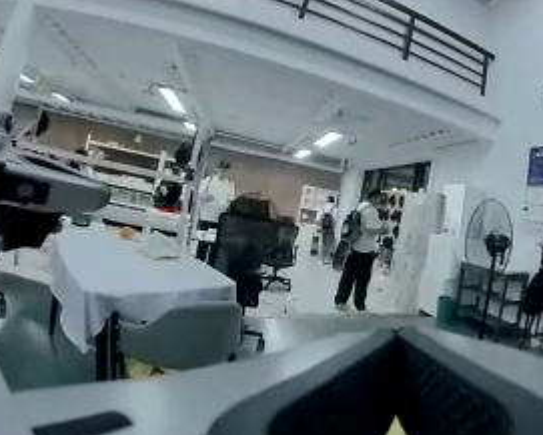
Input: Now determine: the surface at (x=289, y=229) or the surface at (x=291, y=27), which is farther from the camera?
A. the surface at (x=291, y=27) B. the surface at (x=289, y=229)
Output: B
Input: How far away from the viewer does the surface at (x=477, y=79) sit?
A. 3.18 m B. 1.55 m
Output: A
Input: From this vantage point, how far off is the surface at (x=349, y=47)?
A. 3.98 m B. 2.72 m
Output: B
Input: Let me know the depth of the surface at (x=451, y=59).
A. 3.03 m B. 5.48 m
Output: A
Input: Compute the depth of the surface at (x=453, y=47) in camera coordinates.
A. 1.49 m B. 6.04 m C. 3.00 m
Output: C
Input: What is the depth value of the surface at (x=519, y=59)?
A. 2.61 m B. 1.28 m C. 5.31 m
Output: A
Input: Not the pixel distance, the real one: how far is the surface at (x=289, y=229) from the surface at (x=519, y=59)?
A. 2.41 m B. 8.10 m C. 4.42 m
Output: C
